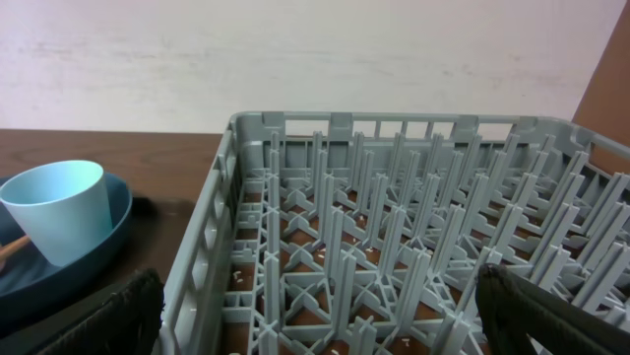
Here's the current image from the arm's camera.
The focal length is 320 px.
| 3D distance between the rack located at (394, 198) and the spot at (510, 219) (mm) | 149 |
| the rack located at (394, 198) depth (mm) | 427 |
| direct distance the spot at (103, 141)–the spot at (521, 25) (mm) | 756 |
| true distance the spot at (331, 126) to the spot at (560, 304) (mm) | 392 |
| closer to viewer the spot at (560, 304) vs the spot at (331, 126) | spot at (560, 304) |
